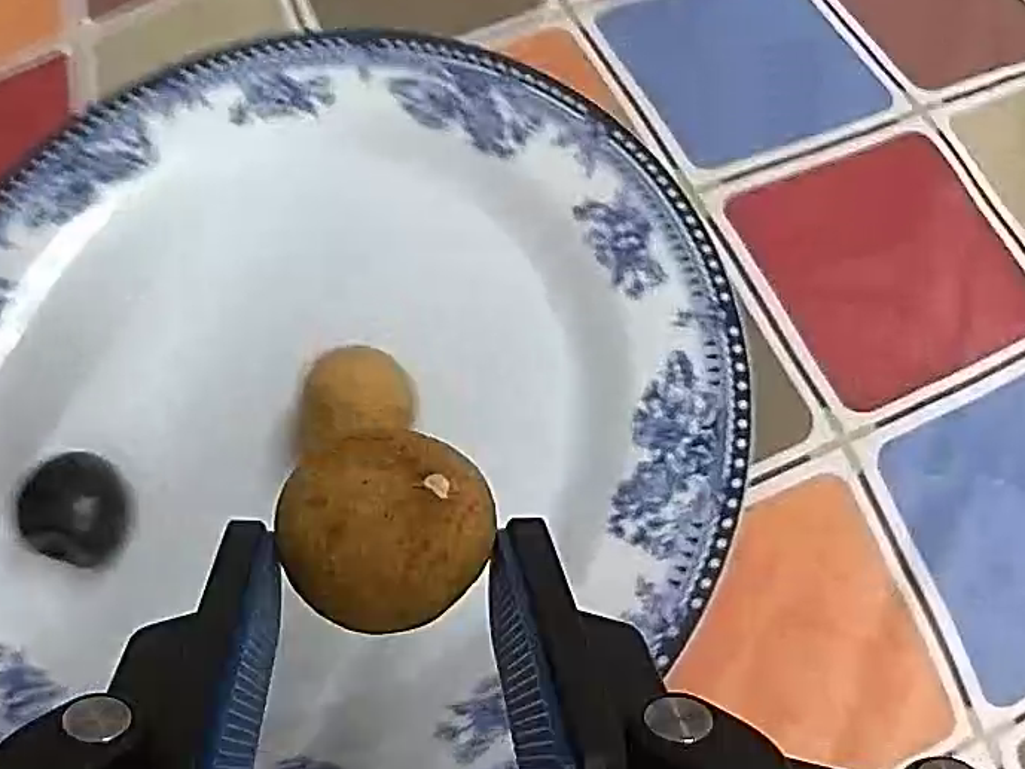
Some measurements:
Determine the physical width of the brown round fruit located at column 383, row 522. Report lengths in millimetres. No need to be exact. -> 26
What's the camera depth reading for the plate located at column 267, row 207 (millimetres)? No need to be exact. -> 244
